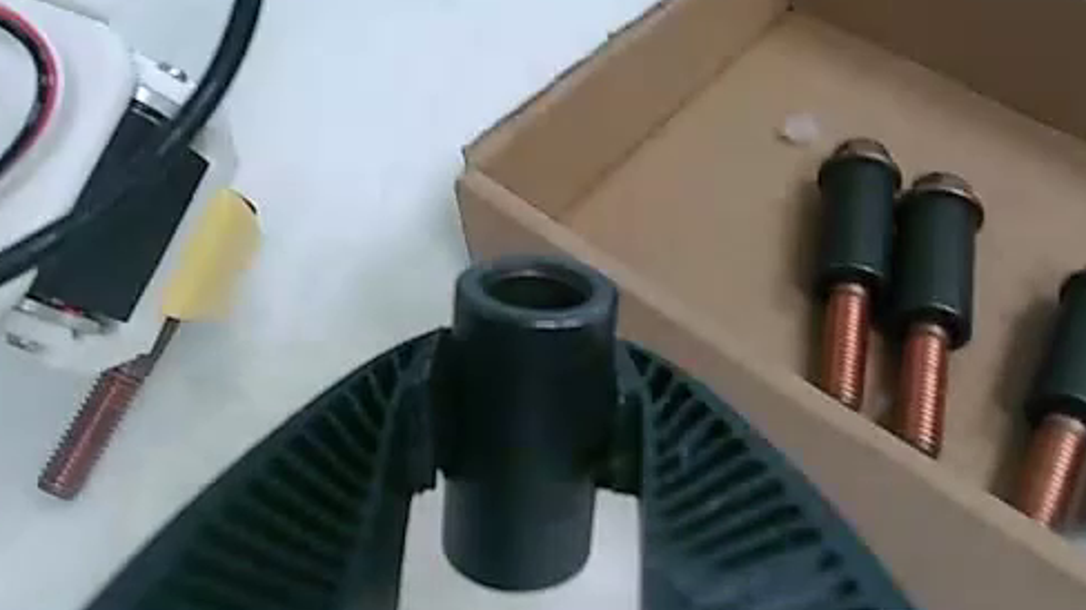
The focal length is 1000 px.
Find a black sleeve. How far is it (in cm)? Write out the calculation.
Pixel: (528, 419)
Edges: (532, 256), (543, 588)
Size in the image = √((543 - 532)² + (588 - 256)²) = 332 px
Real size ≈ 4.1 cm
Distance = focal length × real size / size in the image = 1000 × 4.1 / 332 = 12.3 cm
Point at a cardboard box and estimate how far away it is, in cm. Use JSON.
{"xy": [626, 107], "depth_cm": 28.2}
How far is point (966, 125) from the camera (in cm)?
30.1
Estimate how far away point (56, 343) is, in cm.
15.6
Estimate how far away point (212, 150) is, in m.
0.176
